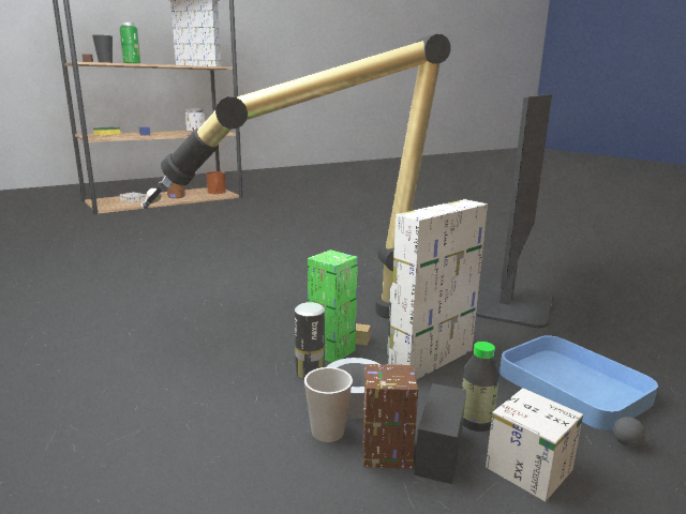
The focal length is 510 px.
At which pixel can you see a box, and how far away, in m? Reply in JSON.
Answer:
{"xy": [336, 299], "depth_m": 0.948}

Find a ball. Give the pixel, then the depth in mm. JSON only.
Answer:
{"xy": [629, 432], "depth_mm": 755}

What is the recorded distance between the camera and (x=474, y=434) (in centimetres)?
79.5

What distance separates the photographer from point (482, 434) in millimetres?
795

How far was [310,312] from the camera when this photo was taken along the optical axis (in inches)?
35.13

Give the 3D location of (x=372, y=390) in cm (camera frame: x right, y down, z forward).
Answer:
(3.9, 17.7, 68.1)

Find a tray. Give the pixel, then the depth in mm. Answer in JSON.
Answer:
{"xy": [579, 380], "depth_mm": 941}

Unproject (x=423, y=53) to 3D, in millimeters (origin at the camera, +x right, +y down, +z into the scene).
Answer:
(160, -403, 1017)

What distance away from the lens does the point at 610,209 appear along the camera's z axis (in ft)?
7.559

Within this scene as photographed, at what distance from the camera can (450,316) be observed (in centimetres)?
96.2

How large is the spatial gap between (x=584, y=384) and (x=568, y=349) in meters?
0.102

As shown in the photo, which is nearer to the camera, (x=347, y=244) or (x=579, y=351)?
(x=579, y=351)

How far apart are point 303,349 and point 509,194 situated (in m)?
1.974

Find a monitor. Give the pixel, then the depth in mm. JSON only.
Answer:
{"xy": [523, 299], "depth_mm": 1281}

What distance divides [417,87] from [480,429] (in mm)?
670

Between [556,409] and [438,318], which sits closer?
[556,409]

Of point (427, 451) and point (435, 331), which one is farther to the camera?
point (435, 331)

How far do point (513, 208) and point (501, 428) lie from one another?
0.409 meters

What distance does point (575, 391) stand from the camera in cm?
90.7

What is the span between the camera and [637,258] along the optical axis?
5.371 ft

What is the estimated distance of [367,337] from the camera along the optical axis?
1.055m
